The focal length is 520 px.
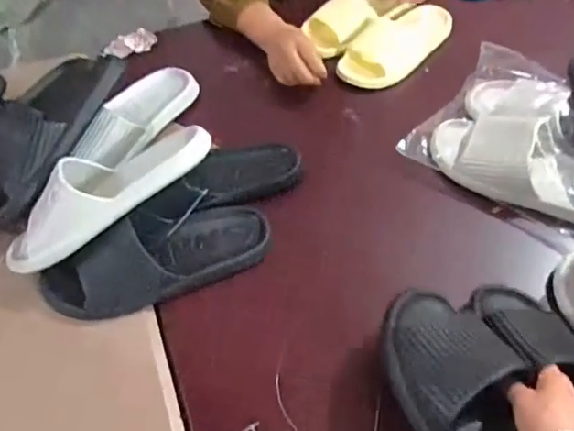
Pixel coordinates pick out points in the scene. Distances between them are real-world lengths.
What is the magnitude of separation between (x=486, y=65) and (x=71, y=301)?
2.210 ft

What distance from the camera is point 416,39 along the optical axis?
827 mm

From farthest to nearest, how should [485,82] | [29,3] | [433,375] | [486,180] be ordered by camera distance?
[29,3]
[485,82]
[486,180]
[433,375]

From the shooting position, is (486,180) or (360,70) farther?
(360,70)

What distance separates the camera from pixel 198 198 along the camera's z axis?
2.164 feet

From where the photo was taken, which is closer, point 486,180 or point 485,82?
point 486,180

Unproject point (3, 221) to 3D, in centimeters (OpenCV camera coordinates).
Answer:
(-33.8, 0.7, 63.8)

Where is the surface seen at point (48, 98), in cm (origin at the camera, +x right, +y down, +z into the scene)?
(-35.2, -17.3, 78.7)

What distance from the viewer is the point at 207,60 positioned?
90.8 centimetres

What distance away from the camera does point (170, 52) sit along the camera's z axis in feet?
2.985

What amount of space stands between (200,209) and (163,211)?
0.046m

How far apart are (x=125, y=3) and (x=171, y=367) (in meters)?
1.918

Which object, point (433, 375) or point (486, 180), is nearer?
point (433, 375)

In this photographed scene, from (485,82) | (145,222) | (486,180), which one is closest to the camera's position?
(145,222)

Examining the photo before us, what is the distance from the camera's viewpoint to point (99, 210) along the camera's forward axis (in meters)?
0.593

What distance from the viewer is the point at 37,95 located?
0.787m

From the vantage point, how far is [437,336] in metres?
0.516

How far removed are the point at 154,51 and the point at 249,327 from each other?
53.5 centimetres

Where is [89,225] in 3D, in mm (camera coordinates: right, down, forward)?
(-221, 11, 594)

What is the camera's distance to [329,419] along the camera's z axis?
550mm

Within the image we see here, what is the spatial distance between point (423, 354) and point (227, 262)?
0.856 ft

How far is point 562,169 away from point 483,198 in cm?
10.6

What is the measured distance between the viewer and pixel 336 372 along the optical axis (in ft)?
1.935
